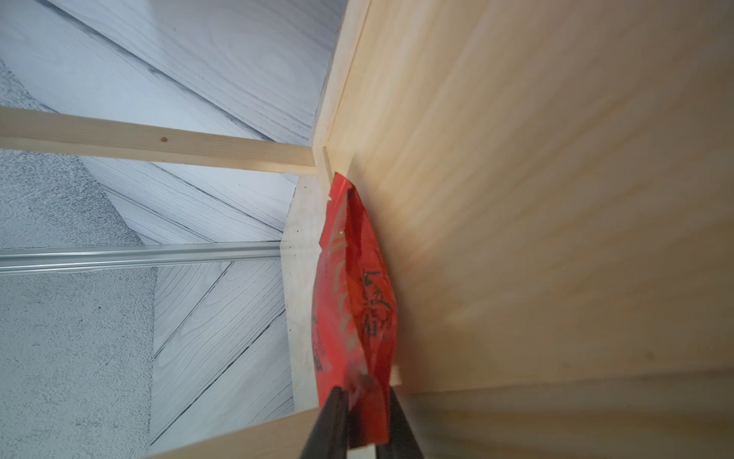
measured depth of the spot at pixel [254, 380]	48.6 cm
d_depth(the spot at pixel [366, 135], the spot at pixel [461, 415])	4.5 cm
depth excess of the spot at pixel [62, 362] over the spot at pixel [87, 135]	27.6 cm
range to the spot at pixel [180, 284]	50.4 cm
